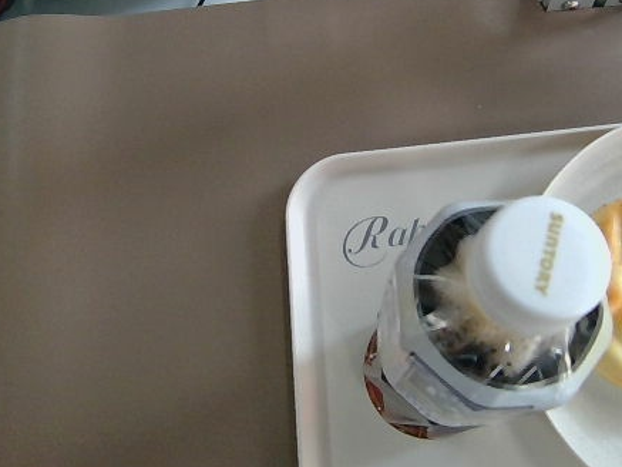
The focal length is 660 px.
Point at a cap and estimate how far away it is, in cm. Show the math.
Location: (537, 264)
Edges: (480, 302), (597, 227)
Size in pixels = √((597 - 480)² + (302 - 227)²) = 139 px
Real size ≈ 3.8 cm
Distance from the camera = focal length × real size / size in pixels = 660 × 3.8 / 139 = 18.0 cm
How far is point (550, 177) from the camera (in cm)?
36.7
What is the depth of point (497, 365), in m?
0.193
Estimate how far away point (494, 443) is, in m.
0.332
